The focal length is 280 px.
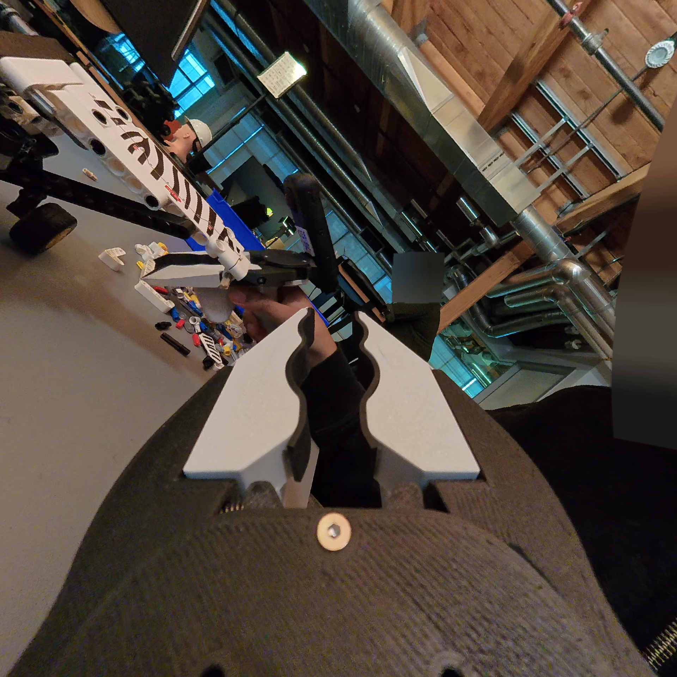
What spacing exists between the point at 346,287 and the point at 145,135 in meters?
1.709

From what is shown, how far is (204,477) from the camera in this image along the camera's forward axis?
0.206 feet

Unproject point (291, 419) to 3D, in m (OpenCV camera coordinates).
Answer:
(-0.013, 0.022, 0.076)

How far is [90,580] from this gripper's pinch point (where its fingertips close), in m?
0.126

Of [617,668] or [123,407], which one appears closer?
[617,668]

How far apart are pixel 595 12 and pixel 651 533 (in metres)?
3.209

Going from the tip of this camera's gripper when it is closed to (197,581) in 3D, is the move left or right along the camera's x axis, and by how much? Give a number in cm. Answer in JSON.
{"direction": "left", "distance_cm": 2.2}

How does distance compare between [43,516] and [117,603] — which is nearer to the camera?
[117,603]

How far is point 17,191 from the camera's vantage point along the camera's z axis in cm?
19.6

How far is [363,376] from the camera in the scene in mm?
106

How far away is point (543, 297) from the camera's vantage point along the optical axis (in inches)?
102.48

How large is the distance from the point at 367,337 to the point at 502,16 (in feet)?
11.980

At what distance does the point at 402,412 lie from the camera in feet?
0.257

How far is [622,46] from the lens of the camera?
1.876 metres

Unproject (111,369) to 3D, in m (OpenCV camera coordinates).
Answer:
(-0.123, 0.017, 0.154)

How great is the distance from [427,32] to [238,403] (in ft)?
14.200

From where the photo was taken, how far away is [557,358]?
316.3 centimetres

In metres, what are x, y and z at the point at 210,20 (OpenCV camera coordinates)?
(-2.177, -5.393, 4.825)

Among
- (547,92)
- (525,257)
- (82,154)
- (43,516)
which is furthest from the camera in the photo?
(525,257)

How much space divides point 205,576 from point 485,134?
323.3 cm

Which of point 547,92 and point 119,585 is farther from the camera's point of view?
point 547,92

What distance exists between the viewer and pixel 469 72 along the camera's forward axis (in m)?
2.820

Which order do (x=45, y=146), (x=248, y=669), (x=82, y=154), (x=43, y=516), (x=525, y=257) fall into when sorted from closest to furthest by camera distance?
(x=248, y=669) → (x=43, y=516) → (x=45, y=146) → (x=82, y=154) → (x=525, y=257)

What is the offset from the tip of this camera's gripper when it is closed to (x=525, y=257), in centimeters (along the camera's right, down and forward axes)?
(190.7, -81.3, 273.7)

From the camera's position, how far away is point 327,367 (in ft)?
1.071

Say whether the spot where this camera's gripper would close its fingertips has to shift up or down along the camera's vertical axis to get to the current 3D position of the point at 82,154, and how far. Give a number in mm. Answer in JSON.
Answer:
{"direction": "up", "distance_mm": 229}

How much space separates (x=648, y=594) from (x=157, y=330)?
0.351 m
